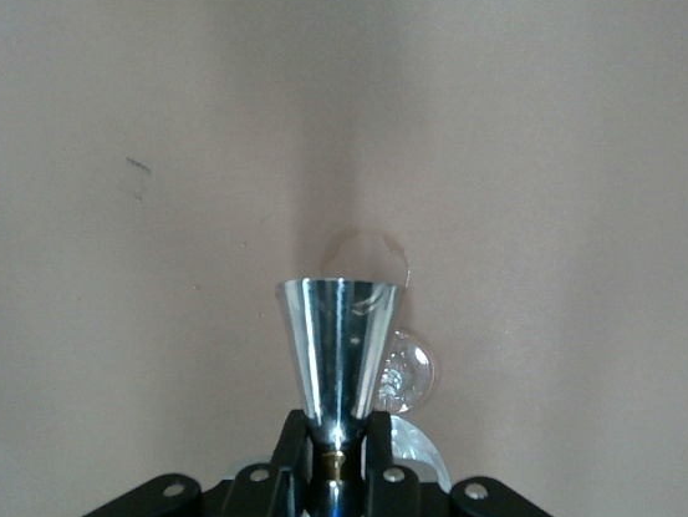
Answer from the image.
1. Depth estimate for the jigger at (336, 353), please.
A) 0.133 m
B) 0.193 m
A
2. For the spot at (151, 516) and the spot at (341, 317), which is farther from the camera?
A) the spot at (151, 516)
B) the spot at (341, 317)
B
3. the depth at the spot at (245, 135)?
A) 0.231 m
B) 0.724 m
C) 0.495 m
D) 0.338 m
D
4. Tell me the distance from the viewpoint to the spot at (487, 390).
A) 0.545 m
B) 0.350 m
B
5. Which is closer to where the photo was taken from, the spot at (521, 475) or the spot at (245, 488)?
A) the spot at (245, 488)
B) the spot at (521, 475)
A
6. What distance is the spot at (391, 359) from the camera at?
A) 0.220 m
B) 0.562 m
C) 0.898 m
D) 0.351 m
D
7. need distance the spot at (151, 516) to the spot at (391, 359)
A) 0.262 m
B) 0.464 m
A
